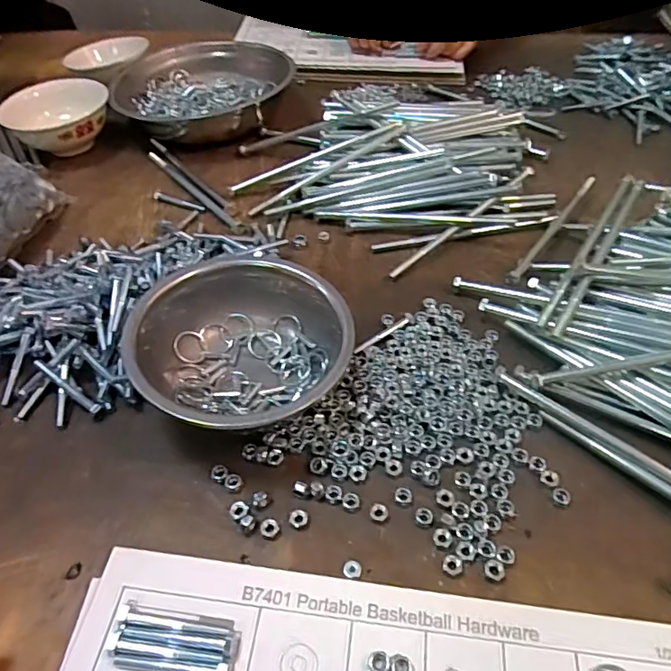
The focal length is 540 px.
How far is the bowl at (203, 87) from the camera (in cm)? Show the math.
Opposite edges: (111, 83), (290, 83)
Actual span ≈ 26.7 cm
Span in the image = 290 - 111 = 179 px
Depth = focal length · actual span / span in the image = 540 · 26.7 / 179 = 80.5 cm
